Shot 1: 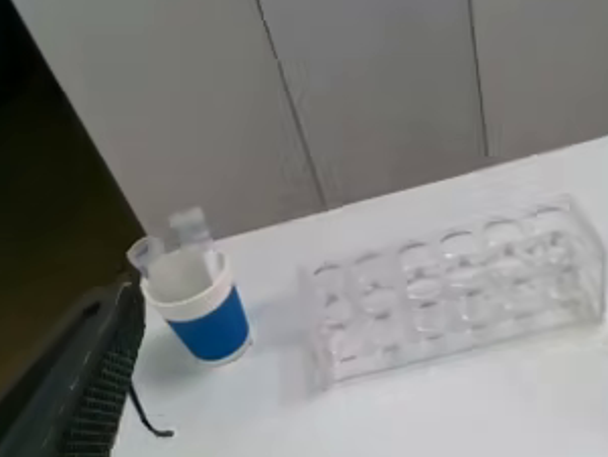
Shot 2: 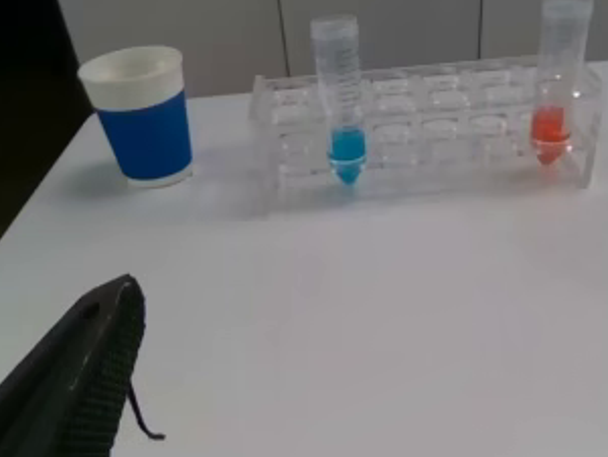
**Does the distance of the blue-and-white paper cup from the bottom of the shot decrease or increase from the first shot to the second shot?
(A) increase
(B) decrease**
(A)

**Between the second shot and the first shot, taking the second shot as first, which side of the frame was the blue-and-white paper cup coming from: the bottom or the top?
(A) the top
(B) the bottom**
(A)

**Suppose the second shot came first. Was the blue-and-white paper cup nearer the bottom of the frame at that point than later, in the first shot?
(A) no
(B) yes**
(A)

